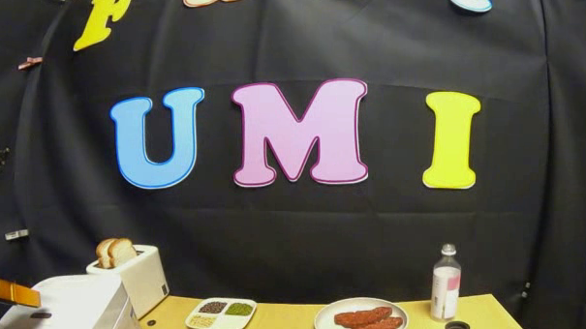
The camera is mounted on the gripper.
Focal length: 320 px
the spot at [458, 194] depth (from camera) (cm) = 78
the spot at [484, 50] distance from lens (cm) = 78
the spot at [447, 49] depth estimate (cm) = 80
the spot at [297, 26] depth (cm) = 84
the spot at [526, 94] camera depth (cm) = 76
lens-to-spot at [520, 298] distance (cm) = 74
